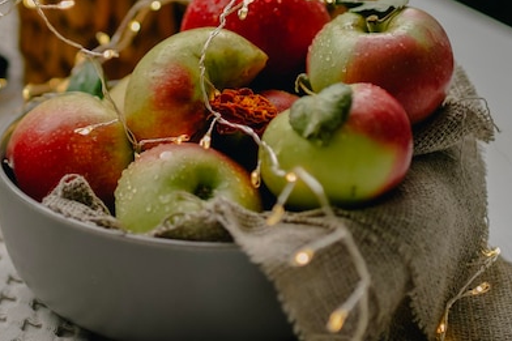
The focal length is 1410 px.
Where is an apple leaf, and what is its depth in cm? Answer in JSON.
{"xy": [375, 5], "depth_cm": 77.6}
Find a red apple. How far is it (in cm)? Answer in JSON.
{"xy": [338, 145], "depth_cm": 70.8}
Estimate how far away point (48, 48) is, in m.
1.069
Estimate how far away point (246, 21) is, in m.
0.806
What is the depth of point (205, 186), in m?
0.742
